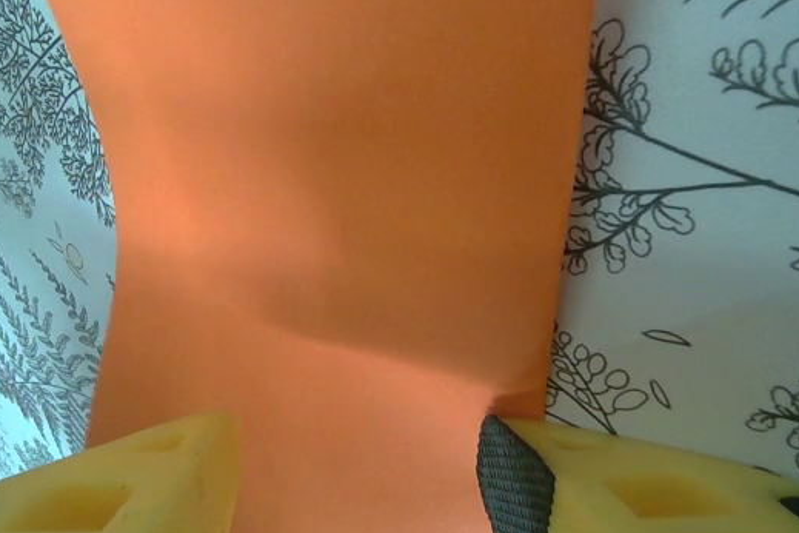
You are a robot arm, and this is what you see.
measured depth of the orange sheet seen at x=336, y=110: 8.2cm
jaw alignment to the orange sheet seen at x=336, y=110: 0.5cm left / 4.9cm up
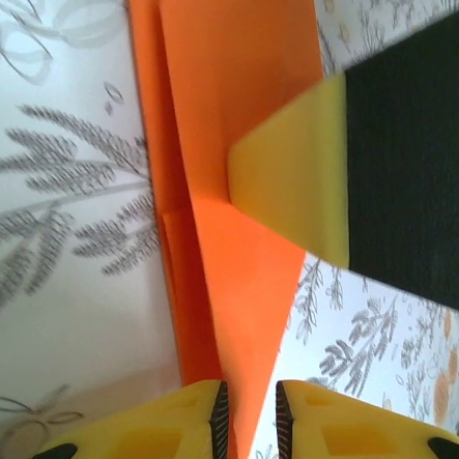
measured depth of the orange sheet seen at x=239, y=57: 12.0cm
jaw alignment to the orange sheet seen at x=239, y=57: 0.4cm left / 7.1cm up
